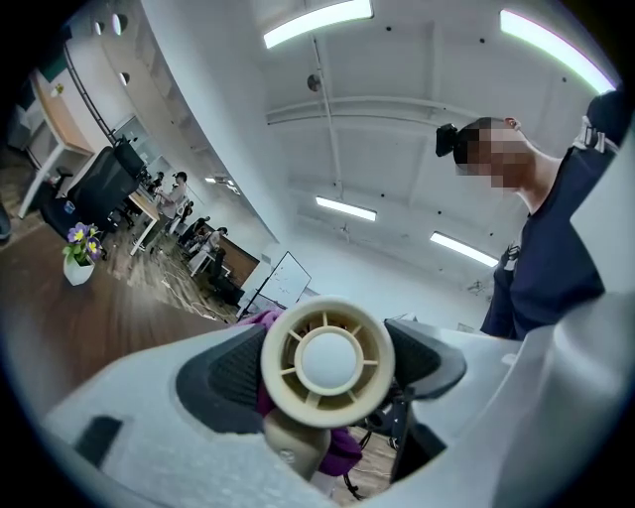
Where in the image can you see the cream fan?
[327, 360]

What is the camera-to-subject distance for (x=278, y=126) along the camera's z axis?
7.971ft

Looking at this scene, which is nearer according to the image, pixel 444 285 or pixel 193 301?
pixel 193 301

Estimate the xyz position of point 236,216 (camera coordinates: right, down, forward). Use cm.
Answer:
(-326.8, -131.1, 517.7)

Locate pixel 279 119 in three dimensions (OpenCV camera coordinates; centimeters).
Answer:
(-83.6, -254.1, 228.3)

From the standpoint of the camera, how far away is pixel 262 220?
339.6cm

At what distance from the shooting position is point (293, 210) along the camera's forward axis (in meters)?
4.151

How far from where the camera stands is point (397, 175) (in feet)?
7.345

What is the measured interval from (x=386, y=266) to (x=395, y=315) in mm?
1133

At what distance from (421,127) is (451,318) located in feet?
11.688

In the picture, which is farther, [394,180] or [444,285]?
[444,285]

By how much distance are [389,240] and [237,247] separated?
4588 millimetres

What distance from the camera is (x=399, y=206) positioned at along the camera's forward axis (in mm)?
2647

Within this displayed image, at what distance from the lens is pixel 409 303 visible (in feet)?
9.394

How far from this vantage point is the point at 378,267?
3.431 m

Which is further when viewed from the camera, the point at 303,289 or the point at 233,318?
the point at 303,289

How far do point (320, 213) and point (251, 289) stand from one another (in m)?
2.770

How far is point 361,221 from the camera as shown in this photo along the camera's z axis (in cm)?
348.5
